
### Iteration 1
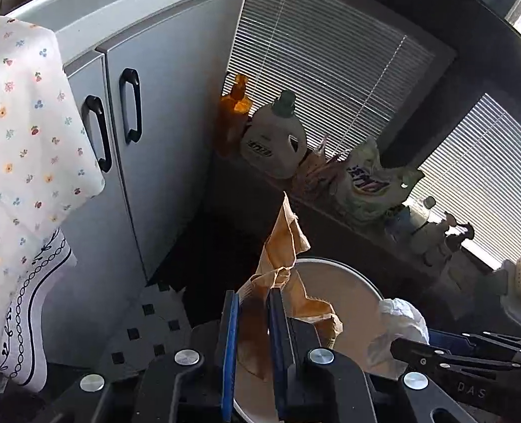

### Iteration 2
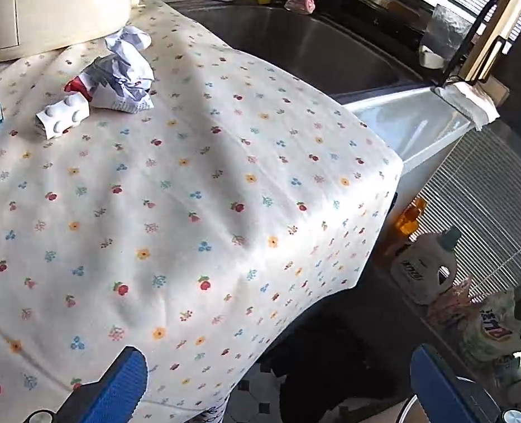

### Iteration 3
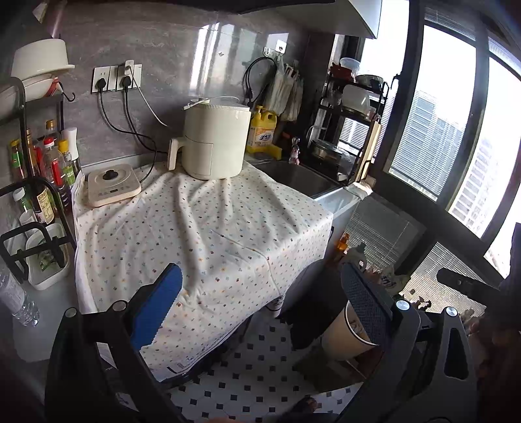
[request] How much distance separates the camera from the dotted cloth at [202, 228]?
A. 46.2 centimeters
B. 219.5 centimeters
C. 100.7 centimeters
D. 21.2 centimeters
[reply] A.
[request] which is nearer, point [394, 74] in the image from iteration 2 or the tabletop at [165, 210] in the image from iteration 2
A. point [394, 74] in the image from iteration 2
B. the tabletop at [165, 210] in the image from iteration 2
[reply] B.
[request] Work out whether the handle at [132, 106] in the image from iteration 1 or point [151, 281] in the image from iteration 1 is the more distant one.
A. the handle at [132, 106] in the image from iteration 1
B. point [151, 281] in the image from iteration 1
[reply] B.
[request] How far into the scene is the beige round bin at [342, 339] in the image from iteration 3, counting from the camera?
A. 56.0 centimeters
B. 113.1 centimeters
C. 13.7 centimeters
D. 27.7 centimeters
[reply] A.
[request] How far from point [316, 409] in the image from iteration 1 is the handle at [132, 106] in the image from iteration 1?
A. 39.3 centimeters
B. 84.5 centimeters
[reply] A.
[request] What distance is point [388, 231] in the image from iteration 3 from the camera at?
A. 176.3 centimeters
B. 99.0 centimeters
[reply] B.
